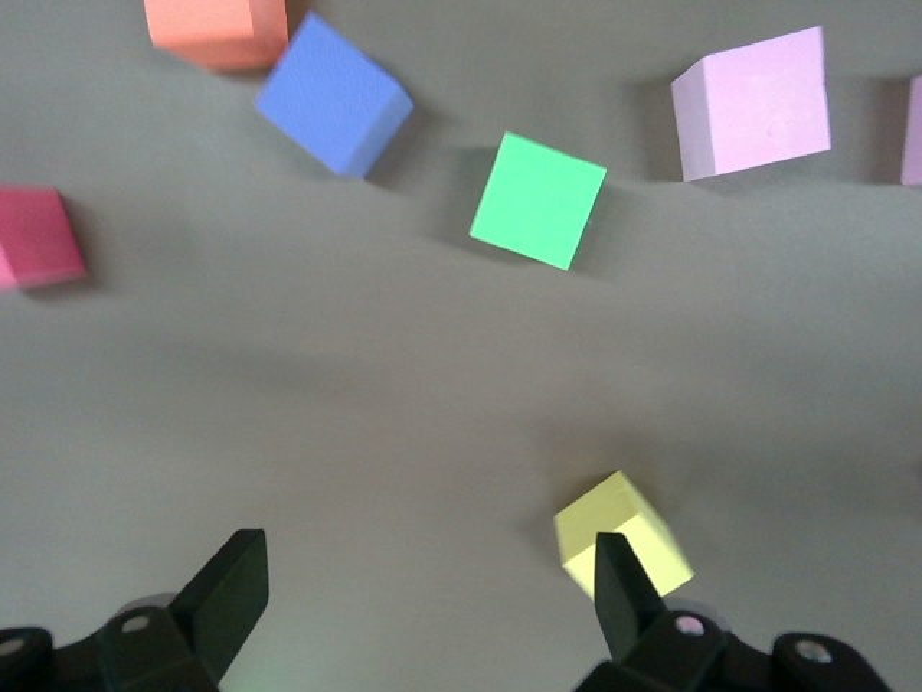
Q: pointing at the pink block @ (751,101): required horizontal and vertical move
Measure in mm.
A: right: 164, then up: 185
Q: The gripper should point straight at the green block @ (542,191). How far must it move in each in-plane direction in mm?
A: right: 53, then up: 139
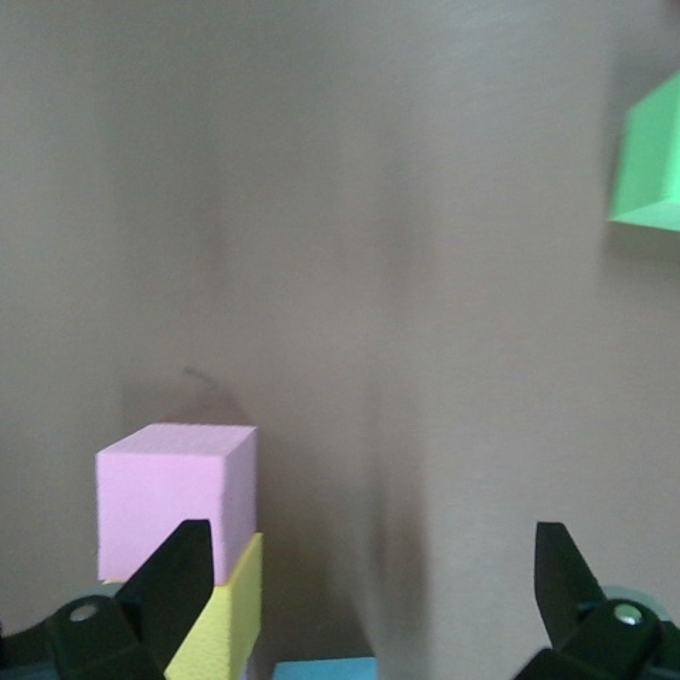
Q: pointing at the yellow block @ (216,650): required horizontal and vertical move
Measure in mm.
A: left: 80, then down: 88
